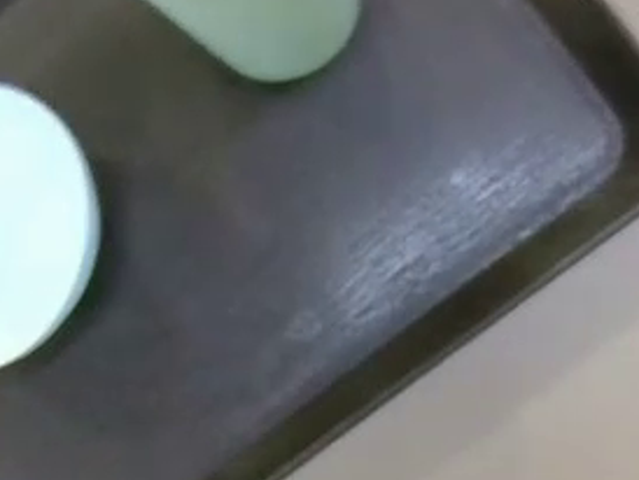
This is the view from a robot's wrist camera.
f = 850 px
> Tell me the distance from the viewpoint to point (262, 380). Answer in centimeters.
Its depth is about 33.9 cm.
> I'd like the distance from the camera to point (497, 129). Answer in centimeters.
Its depth is about 34.8 cm.
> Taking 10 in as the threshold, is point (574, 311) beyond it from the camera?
yes
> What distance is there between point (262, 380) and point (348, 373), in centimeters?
It comes to 3.5 cm.
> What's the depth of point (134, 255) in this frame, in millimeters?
Approximately 347 mm.
